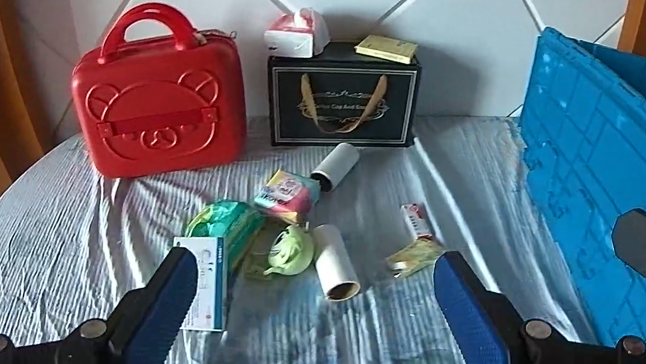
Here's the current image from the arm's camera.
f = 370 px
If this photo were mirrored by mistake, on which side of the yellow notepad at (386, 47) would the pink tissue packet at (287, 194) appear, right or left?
Right
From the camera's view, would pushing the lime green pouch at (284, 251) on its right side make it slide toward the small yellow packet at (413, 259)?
No
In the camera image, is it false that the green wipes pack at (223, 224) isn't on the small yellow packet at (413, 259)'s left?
Yes
